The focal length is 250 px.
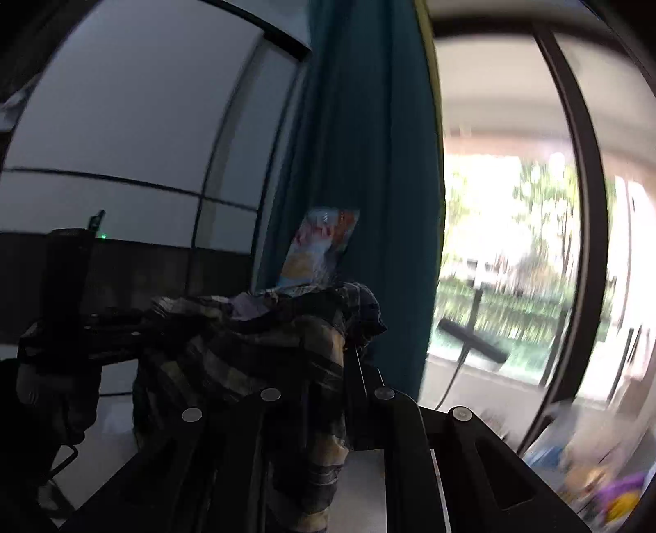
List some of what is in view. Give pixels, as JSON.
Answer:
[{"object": "pants", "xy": [262, 340]}]

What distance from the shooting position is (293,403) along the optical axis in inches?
3.05

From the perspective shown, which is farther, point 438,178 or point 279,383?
point 438,178

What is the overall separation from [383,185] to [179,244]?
1.682 feet

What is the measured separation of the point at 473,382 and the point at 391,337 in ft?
5.508

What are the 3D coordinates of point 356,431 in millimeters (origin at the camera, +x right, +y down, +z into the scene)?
(10, 50, 72)

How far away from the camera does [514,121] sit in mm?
1248

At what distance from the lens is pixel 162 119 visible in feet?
1.301

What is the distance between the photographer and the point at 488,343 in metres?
0.375

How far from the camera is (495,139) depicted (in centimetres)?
139.7

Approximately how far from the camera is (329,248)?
2.174 ft

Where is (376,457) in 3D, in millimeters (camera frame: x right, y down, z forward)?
(114, 391, 446)

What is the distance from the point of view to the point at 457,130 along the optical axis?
1.580 meters

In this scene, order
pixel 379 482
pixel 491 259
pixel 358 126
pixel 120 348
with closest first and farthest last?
pixel 120 348 < pixel 379 482 < pixel 358 126 < pixel 491 259

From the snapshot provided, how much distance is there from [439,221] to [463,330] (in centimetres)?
20.8

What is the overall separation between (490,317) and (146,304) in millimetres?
2200

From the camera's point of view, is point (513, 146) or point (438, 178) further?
point (513, 146)

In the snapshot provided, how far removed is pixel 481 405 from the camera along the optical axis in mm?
1515
